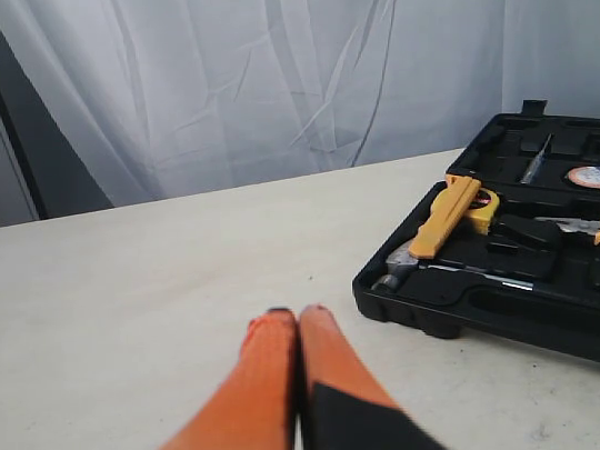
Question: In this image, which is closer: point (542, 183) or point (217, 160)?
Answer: Depth-wise, of point (542, 183) and point (217, 160), the nearer is point (542, 183).

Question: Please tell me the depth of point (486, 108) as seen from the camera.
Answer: From the lens, point (486, 108) is about 74.1 cm away.

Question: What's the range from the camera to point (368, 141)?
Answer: Measured from the camera, point (368, 141) is 75.4 cm away.

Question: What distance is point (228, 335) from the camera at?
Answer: The distance between the lens and point (228, 335) is 45.6 cm.

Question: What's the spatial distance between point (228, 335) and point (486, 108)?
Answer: The distance of point (228, 335) from point (486, 108) is about 48.9 cm.

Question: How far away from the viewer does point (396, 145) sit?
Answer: The z-distance from the camera to point (396, 145) is 76.2 cm.

